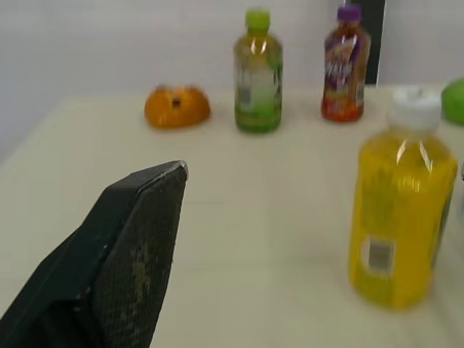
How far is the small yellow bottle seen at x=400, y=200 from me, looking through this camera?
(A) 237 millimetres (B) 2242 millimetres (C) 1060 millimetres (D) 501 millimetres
(A) 237 millimetres
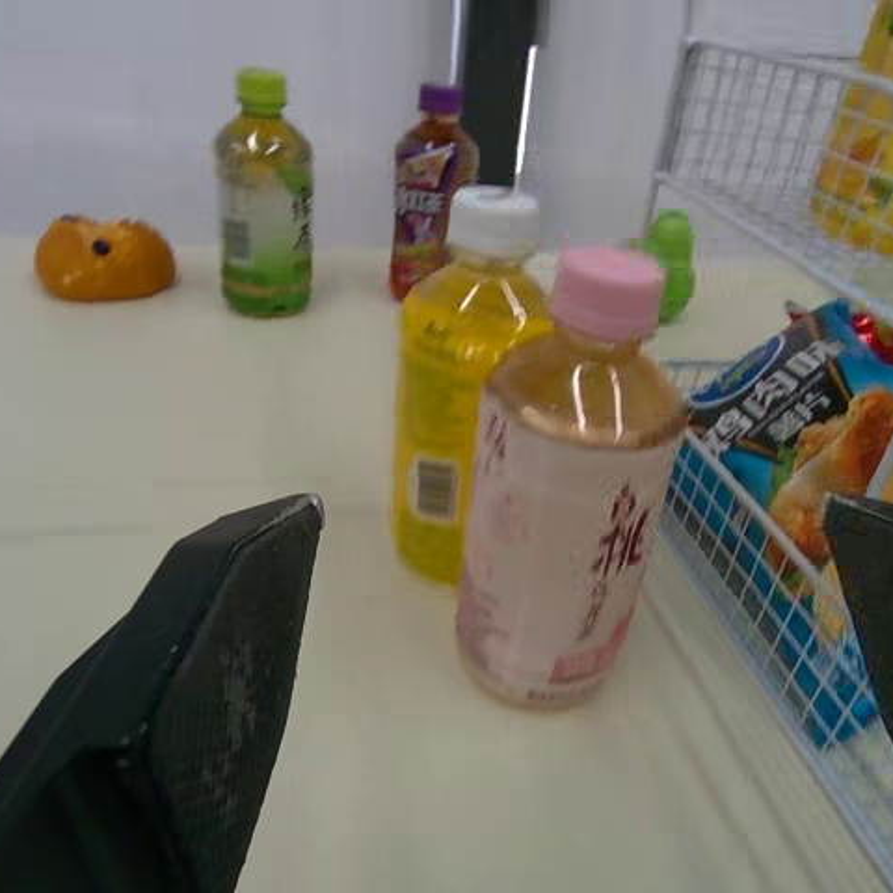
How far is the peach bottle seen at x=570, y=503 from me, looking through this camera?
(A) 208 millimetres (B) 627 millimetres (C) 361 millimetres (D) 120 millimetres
(A) 208 millimetres
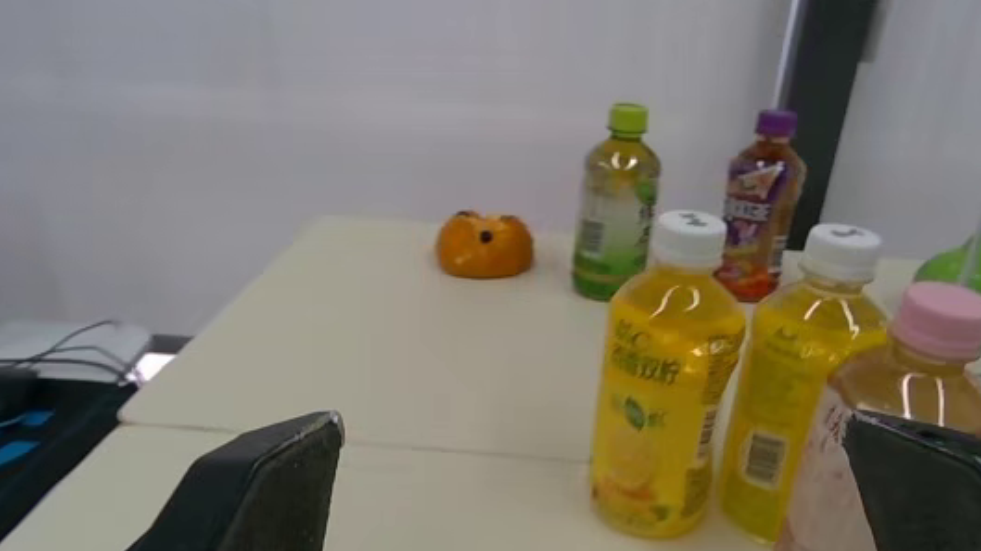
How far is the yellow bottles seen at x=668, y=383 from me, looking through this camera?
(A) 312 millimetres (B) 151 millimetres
(A) 312 millimetres
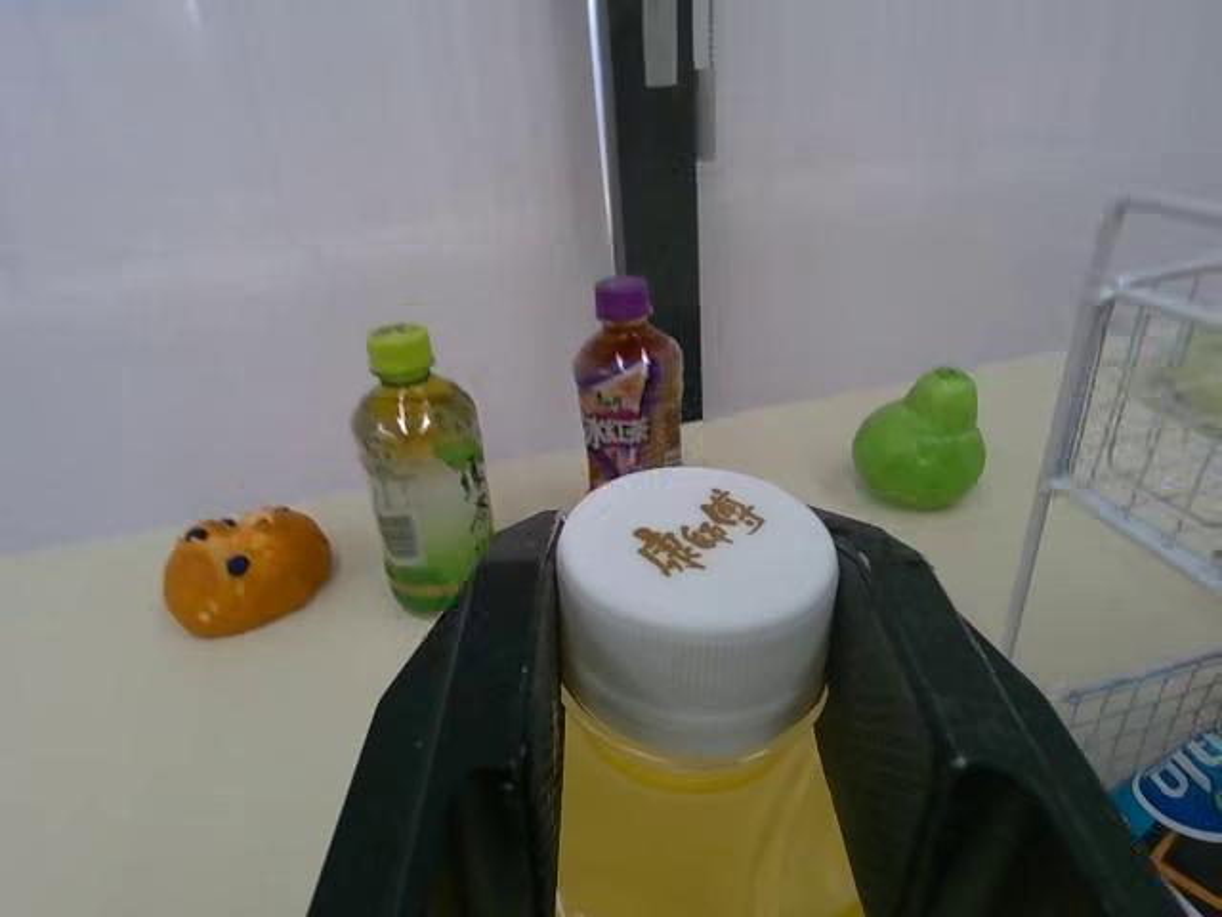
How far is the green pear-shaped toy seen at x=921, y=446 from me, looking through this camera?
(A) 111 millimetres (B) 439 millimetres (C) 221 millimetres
(B) 439 millimetres
